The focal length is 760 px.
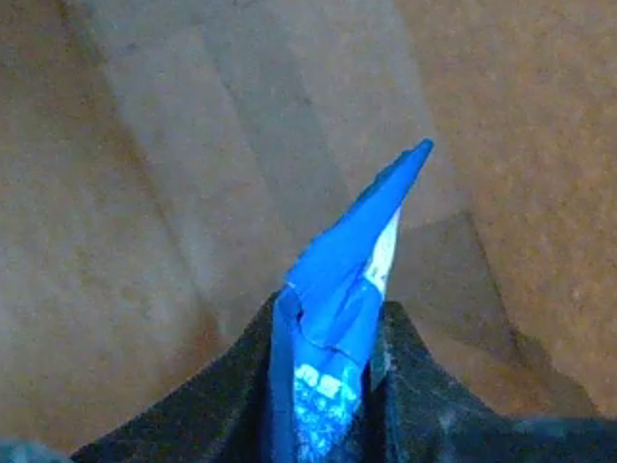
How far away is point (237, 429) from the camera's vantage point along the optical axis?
0.08 m

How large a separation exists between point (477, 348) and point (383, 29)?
15.5 cm

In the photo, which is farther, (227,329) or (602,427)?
(227,329)

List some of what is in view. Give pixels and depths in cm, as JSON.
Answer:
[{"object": "blue foil packet", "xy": [360, 235], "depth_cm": 12.3}]

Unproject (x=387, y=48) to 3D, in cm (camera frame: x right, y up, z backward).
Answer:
(3.5, 8.1, -33.4)

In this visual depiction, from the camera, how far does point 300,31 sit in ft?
1.10

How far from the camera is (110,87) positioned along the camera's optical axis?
1.034ft

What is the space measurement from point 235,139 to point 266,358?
9.18 inches

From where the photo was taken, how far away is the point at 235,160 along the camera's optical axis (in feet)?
1.10

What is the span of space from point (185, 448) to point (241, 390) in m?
0.02

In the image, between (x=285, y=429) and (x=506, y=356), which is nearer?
(x=285, y=429)

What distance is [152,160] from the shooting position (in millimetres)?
322

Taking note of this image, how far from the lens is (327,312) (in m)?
0.11

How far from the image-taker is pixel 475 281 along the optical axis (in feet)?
1.16

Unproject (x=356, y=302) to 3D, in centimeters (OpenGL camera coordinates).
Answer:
(0.7, -1.1, -11.4)

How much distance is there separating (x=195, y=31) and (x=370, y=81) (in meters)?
0.08

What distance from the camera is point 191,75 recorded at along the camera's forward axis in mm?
328
